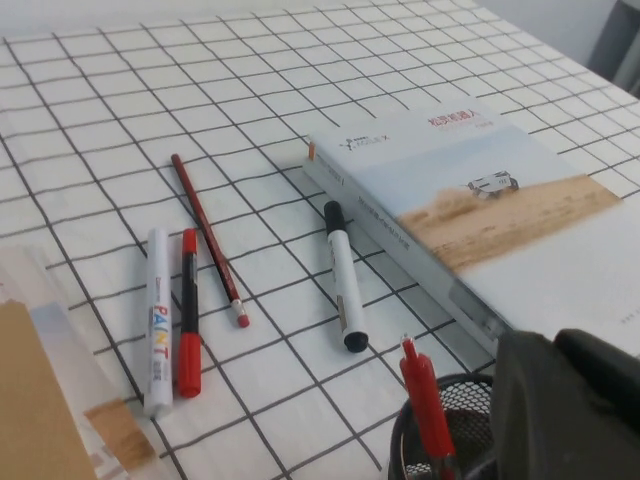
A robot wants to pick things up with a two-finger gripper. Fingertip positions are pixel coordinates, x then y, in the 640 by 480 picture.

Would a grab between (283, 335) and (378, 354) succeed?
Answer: No

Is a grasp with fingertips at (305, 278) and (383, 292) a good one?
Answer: Yes

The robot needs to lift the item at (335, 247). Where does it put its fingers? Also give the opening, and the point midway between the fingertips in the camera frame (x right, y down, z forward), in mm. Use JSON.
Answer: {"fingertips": [[316, 270], [366, 273]], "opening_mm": 37, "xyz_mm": [20, 17, 437]}

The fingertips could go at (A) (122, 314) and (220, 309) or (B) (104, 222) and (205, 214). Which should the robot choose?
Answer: A

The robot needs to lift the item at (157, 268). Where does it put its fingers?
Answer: [[127, 312], [215, 310]]

